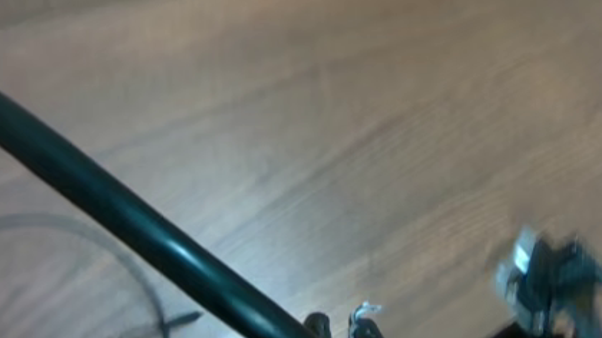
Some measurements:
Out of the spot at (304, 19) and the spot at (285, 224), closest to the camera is the spot at (285, 224).
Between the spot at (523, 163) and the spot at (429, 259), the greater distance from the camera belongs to the spot at (523, 163).
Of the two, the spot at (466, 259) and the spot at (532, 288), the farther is the spot at (466, 259).
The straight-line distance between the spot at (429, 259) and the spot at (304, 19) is 12.9 in.
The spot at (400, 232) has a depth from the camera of 19.3 in.
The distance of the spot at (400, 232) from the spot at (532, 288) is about 10.8 in.
